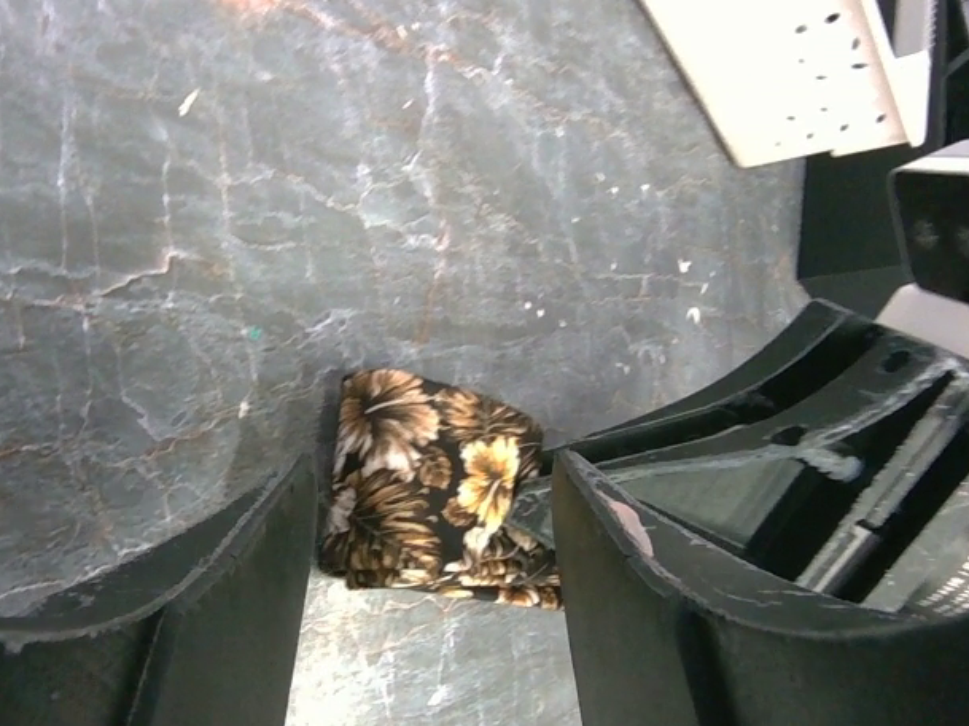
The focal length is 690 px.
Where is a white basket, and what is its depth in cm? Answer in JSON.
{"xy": [802, 78], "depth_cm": 31.1}
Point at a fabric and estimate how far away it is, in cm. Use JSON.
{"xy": [436, 446], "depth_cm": 16.7}
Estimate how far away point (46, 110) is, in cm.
13.7
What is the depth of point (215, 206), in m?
0.162
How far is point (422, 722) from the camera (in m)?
0.200
